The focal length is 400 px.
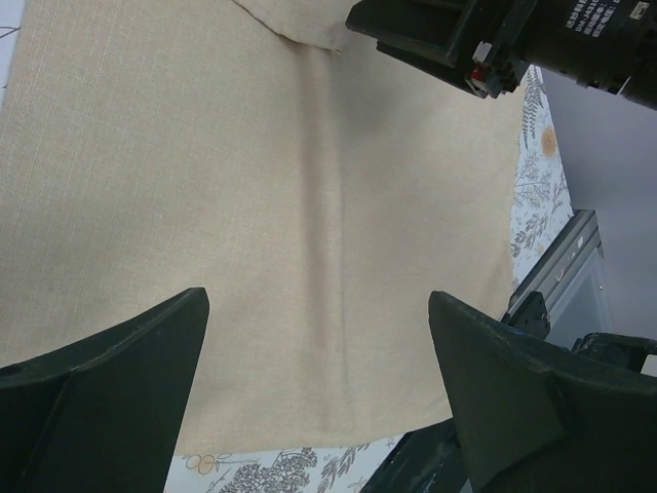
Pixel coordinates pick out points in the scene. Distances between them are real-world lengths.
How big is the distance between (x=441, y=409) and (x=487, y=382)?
35.9 centimetres

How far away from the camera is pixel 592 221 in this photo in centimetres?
61.2

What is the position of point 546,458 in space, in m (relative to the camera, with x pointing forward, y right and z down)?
(0.072, 0.041, 0.038)

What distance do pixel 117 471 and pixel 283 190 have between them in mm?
228

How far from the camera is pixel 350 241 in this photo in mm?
334

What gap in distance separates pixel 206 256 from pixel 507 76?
0.683 feet

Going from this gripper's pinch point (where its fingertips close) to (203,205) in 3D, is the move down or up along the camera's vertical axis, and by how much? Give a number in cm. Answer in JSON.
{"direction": "up", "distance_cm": 4.7}

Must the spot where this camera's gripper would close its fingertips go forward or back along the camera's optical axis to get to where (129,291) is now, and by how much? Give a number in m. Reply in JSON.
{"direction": "forward", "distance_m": 0.087}

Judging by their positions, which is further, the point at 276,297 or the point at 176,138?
the point at 276,297

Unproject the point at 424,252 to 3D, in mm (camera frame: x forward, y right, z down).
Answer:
(390, 101, 2)

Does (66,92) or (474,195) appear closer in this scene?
(66,92)

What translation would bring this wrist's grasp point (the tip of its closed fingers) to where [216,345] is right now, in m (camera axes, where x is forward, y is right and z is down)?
(0.122, -0.069, 0.046)

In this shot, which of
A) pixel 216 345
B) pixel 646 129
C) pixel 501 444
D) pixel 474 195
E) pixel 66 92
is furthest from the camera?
pixel 646 129

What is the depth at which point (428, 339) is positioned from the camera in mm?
403

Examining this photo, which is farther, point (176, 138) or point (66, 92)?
point (176, 138)

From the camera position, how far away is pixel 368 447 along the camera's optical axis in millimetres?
362

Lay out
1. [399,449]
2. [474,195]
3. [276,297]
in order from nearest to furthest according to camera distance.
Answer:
1. [276,297]
2. [399,449]
3. [474,195]

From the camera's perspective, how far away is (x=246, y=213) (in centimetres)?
27.8

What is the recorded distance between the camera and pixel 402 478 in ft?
1.287

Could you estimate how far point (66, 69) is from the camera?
21.1cm

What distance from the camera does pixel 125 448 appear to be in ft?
0.292

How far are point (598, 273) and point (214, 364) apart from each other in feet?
2.105

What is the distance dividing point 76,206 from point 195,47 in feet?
0.397

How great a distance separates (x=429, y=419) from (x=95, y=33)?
0.421 metres

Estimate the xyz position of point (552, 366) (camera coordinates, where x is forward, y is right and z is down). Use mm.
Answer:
(78, 45, 23)

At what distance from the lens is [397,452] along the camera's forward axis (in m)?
0.386

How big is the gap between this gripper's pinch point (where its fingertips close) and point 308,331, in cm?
17.2
